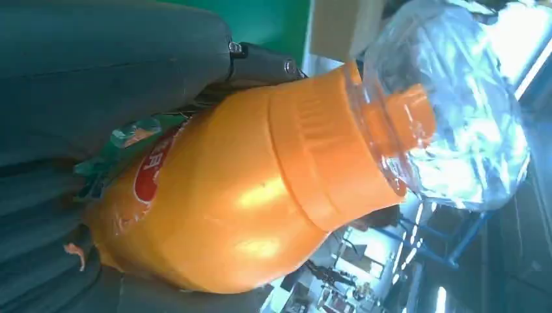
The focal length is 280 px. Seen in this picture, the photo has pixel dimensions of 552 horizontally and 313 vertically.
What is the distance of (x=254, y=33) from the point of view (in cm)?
55.4

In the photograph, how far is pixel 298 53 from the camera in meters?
0.748
